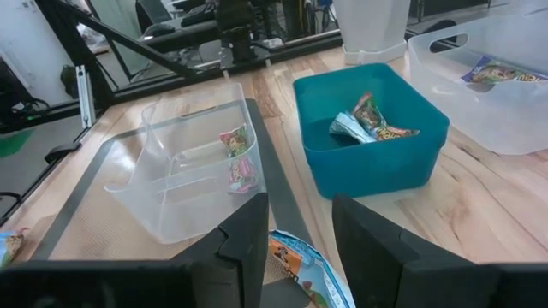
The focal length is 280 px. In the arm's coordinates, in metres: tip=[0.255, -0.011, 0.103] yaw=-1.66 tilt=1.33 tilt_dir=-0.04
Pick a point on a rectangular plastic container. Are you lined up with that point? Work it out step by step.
Rectangular plastic container: pixel (184, 174)
Spot straight below the gripper: below the picture
Gap right in the picture: about -0.094 m
Gap up in the picture: about 0.097 m
Picture right, in the arm's axes = (cos(yaw), sin(yaw)) = (cos(-1.66), sin(-1.66)) = (-0.089, -0.996)
Picture up, in the arm's axes = (-sin(yaw), cos(yaw)) = (0.996, -0.089)
Move = gap right * picture right + gap up * picture up = -0.094 * (-0.089, -0.996) + 0.097 * (0.996, -0.089) = (0.105, 0.085) m
Goal = tip + move = (0.255, -0.011) + (0.105, 0.085) = (0.360, 0.074) m
Distance to move = sqrt(0.105^2 + 0.085^2) = 0.135 m
Lined up (within 0.02 m)? 0.135 >= 0.02, so no
